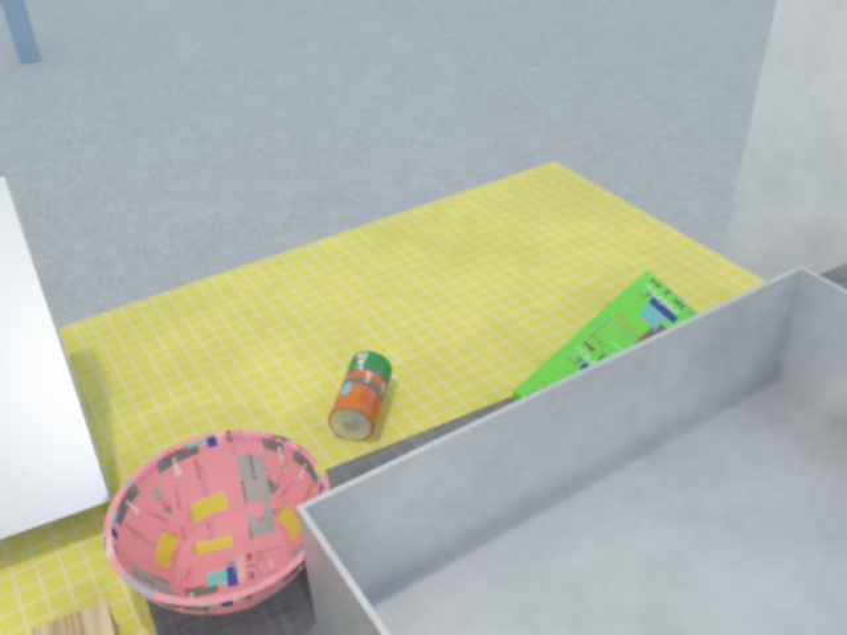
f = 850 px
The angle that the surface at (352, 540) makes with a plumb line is 0°.
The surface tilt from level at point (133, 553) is 61°.
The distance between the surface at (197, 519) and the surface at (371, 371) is 12.5 cm.
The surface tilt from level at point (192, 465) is 64°.
